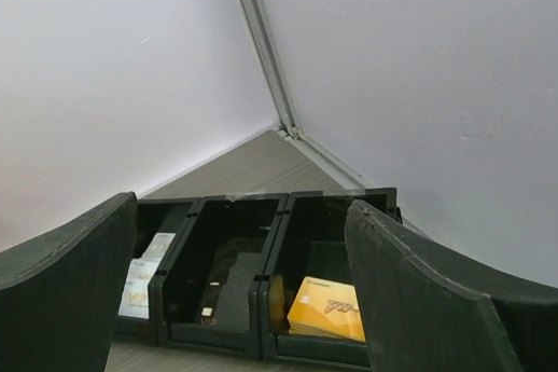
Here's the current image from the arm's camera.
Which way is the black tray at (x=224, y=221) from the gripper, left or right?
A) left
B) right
A
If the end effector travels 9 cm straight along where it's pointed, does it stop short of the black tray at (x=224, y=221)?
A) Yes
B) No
A
